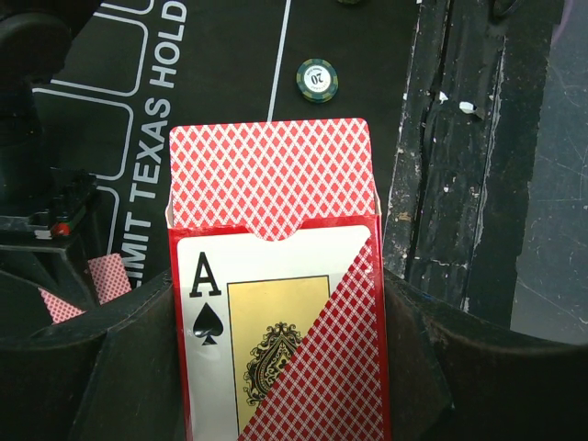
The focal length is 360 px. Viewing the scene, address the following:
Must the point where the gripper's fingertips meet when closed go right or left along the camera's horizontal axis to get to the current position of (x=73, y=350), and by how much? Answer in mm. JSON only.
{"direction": "left", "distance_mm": 18}

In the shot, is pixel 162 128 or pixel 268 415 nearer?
pixel 268 415

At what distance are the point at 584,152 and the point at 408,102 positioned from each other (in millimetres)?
214

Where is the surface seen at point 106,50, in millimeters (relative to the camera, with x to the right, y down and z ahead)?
(-167, -160, 328)

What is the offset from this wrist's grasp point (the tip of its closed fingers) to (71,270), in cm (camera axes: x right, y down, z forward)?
(-14.9, 1.5, 9.9)

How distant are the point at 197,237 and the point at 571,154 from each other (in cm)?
45.5

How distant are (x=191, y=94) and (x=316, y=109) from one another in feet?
0.396

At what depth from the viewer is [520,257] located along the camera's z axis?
1.260 ft

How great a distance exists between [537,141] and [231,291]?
1.376 feet

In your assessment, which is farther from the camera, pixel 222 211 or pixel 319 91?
pixel 319 91

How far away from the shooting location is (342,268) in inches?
4.31

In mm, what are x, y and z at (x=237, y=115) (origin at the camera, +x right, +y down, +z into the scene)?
(-48, -103, 344)

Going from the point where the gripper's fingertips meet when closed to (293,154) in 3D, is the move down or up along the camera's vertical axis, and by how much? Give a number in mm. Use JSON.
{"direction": "up", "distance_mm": 39}

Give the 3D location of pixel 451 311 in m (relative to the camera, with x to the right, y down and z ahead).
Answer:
(0.041, 0.022, 0.089)

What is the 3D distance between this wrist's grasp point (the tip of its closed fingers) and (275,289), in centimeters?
4.2

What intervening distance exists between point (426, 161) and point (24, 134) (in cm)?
34.5

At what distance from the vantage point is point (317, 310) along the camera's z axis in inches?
3.60

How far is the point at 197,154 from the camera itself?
0.110 meters

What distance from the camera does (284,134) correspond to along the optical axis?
0.113 m

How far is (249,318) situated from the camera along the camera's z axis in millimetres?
86

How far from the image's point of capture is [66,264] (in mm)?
242

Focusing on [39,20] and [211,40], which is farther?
[211,40]

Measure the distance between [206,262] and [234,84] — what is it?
11.01 inches

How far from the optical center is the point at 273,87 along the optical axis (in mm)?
349

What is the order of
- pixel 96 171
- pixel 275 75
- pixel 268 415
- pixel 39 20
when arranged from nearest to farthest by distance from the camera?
1. pixel 268 415
2. pixel 39 20
3. pixel 96 171
4. pixel 275 75

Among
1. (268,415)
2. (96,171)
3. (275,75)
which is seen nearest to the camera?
(268,415)

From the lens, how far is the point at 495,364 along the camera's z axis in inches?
1.24
